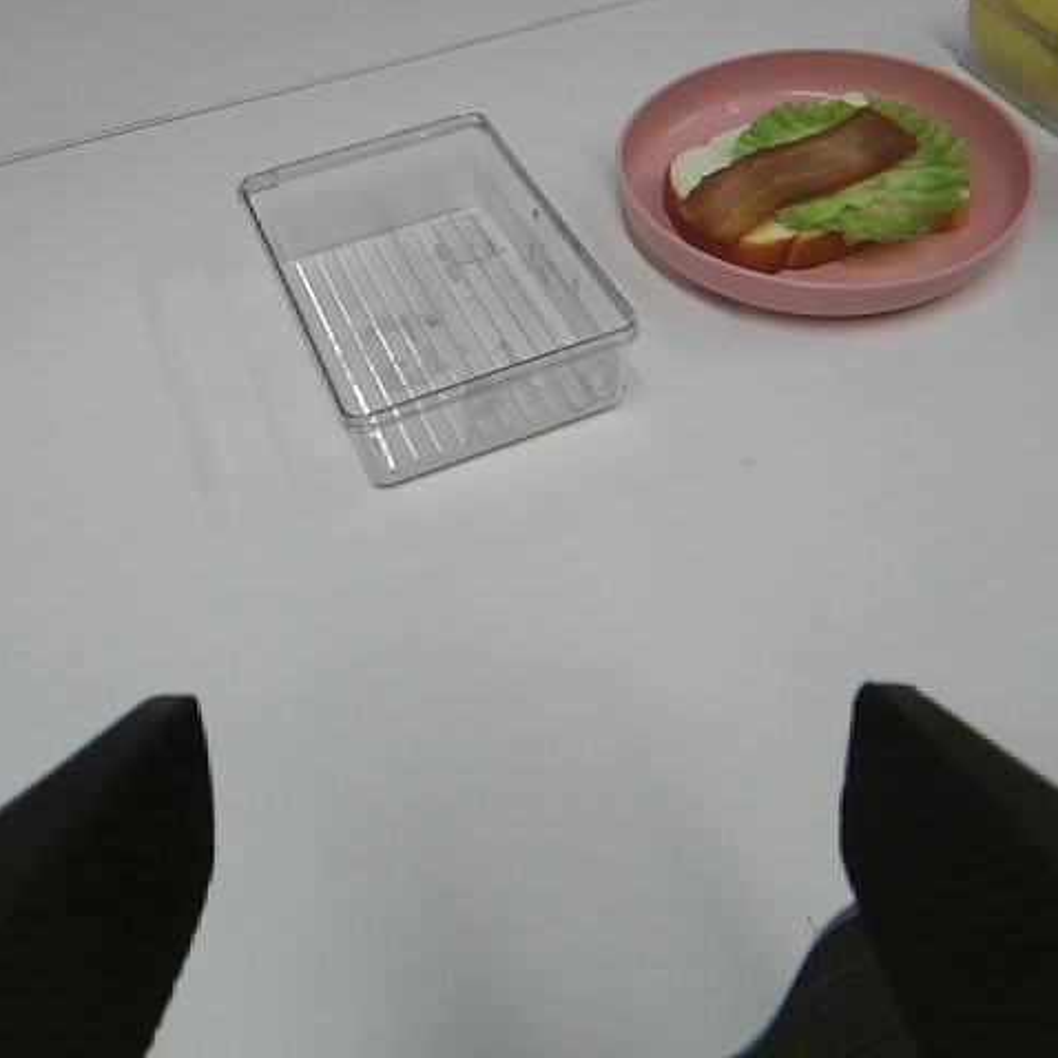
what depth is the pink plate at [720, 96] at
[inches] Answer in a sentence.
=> Measured from the camera, the pink plate at [720, 96] is 24.8 in away.
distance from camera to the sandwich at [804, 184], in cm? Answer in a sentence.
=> In this image, the depth of the sandwich at [804, 184] is roughly 54.2 cm.
